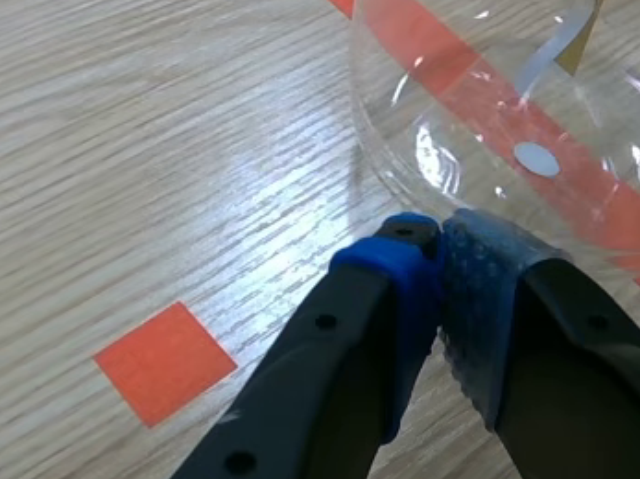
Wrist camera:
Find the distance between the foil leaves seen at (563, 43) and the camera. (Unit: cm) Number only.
18.7
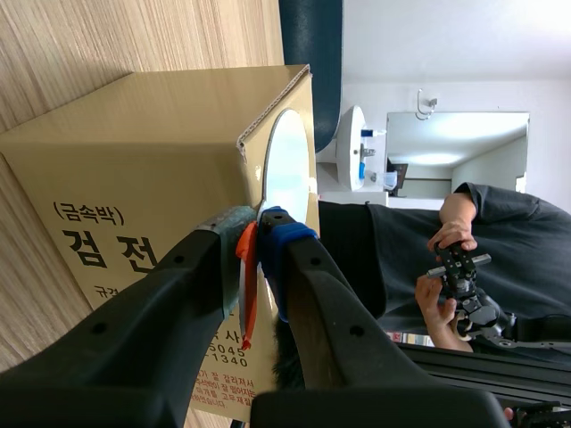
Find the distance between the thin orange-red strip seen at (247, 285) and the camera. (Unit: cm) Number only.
9.8
